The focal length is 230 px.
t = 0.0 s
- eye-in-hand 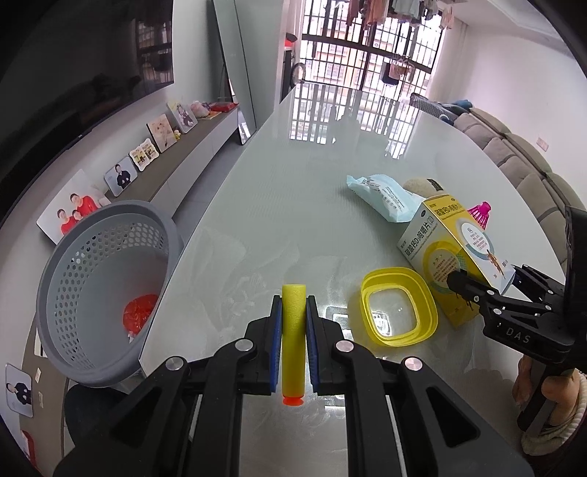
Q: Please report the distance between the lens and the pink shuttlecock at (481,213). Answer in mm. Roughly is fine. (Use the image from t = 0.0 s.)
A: 205
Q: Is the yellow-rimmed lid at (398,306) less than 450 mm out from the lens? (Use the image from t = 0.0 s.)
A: yes
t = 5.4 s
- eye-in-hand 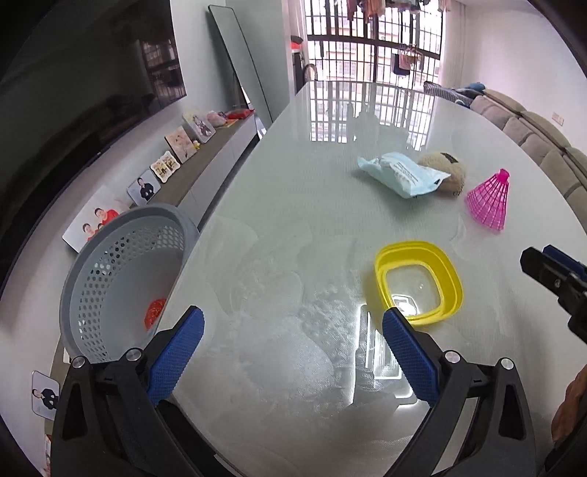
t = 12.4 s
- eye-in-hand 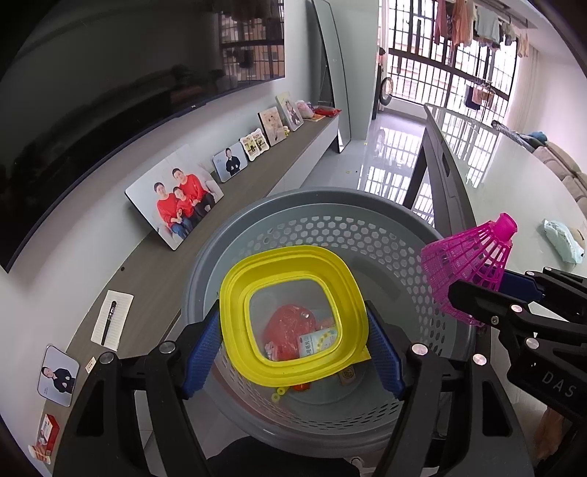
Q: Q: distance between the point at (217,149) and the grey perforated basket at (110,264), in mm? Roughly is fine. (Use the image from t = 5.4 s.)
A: 1030
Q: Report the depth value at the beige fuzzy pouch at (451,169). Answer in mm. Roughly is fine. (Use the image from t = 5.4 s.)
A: 209
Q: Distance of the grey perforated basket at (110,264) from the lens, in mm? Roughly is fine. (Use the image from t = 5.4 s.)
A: 304
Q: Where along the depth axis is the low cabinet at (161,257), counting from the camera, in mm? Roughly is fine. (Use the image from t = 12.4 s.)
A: 607
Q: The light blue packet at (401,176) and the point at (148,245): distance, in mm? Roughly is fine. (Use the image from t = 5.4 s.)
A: 403
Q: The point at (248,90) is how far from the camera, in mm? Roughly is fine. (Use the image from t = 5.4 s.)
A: 1617
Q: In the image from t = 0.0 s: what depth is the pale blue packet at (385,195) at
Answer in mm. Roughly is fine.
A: 233
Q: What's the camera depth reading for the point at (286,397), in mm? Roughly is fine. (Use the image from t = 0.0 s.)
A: 103
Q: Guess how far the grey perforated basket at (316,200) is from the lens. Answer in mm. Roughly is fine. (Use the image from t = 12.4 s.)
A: 262
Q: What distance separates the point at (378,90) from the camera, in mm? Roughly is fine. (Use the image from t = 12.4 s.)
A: 2302
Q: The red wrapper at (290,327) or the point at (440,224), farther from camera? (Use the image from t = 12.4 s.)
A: point at (440,224)
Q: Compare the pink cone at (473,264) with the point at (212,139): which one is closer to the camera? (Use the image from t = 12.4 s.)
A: pink cone at (473,264)
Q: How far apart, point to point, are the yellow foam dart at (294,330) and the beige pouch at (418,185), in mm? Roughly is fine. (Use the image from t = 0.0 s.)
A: 246
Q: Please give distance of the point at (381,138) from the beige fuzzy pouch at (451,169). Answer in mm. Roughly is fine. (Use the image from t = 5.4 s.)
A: 172
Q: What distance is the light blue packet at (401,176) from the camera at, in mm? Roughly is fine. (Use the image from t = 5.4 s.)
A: 207
